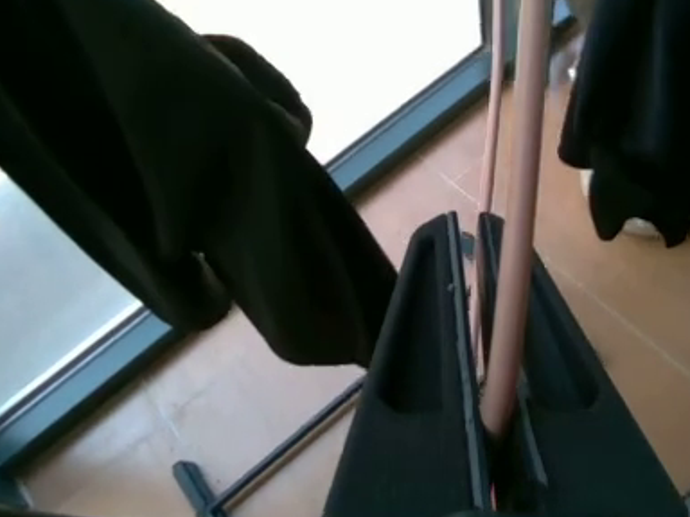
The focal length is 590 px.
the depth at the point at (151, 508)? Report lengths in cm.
I'd say 124.0 cm.

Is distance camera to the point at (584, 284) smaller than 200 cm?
Yes.

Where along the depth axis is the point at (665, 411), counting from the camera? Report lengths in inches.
I'd say 40.1 in.

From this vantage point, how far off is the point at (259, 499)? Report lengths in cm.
119.0 cm.

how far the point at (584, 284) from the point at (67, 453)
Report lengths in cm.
It comes to 117.7 cm.

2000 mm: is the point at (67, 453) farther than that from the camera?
No.

